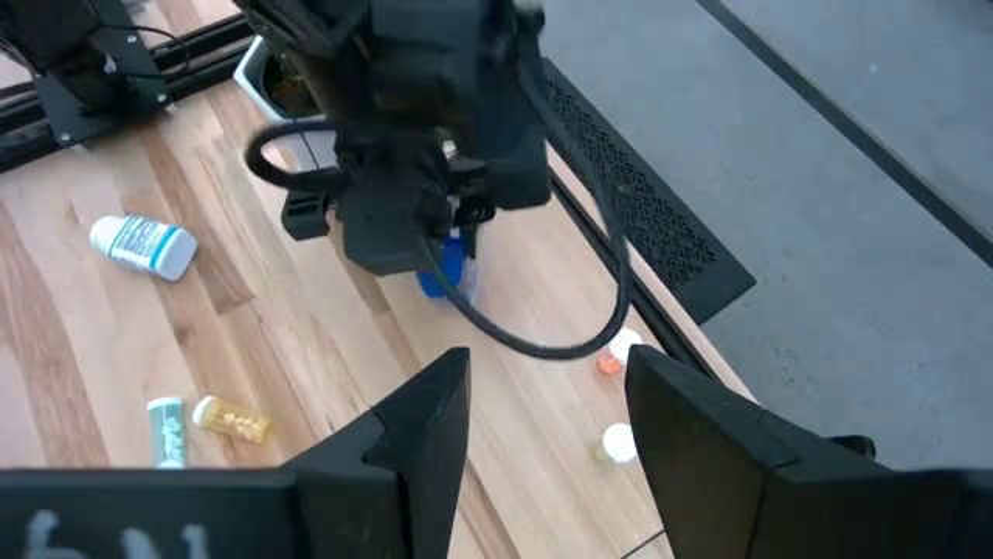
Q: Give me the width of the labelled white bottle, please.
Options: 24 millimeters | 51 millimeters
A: 51 millimeters
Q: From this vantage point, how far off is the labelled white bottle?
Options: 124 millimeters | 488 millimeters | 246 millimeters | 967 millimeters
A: 488 millimeters
